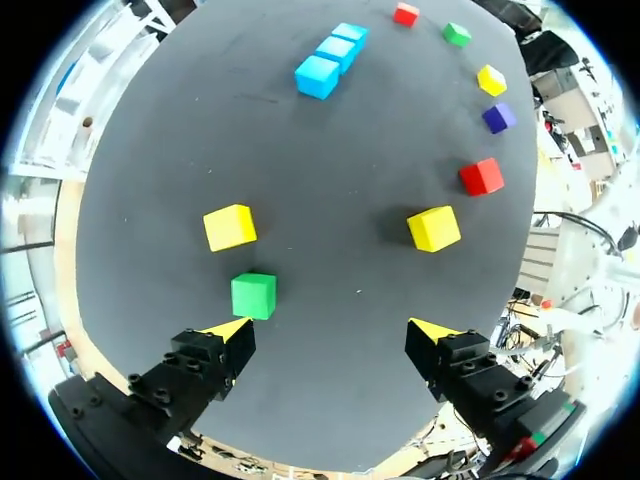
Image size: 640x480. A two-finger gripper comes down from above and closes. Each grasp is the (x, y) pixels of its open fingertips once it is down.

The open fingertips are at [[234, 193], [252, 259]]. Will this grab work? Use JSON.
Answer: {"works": true}

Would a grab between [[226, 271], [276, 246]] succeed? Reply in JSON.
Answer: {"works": false, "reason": "slips"}

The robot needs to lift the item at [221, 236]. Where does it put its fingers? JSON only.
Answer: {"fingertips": [[204, 235], [267, 221]]}

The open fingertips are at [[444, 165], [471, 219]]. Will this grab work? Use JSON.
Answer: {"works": false, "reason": "misses"}

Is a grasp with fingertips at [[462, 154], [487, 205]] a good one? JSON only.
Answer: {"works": true}

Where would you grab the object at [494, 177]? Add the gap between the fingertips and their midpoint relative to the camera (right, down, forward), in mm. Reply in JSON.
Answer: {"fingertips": [[463, 144], [488, 214]], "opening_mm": 77, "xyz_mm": [154, -68, 172]}

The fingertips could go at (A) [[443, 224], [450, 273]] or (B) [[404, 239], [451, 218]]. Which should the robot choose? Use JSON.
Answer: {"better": "B", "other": "finger_hits_object"}

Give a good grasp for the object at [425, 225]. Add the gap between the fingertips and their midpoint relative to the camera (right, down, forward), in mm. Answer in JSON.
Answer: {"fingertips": [[395, 248], [462, 226]], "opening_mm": 76, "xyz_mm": [92, -7, 174]}

